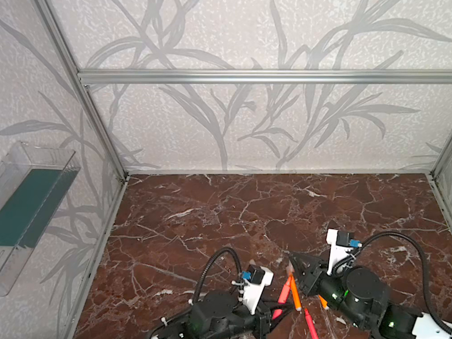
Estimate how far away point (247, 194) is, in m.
1.181
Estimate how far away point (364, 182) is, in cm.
121.4
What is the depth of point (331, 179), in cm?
122.9
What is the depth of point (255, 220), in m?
1.100
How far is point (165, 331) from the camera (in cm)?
60.3
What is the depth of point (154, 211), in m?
1.130
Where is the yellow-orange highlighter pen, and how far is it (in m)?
(297, 302), 0.907 m
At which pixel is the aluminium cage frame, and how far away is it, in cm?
(119, 166), 122.6 cm
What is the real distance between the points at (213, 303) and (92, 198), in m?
0.716
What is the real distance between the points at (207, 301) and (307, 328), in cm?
38.2
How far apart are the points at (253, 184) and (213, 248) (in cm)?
29.4
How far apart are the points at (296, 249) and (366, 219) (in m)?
0.266
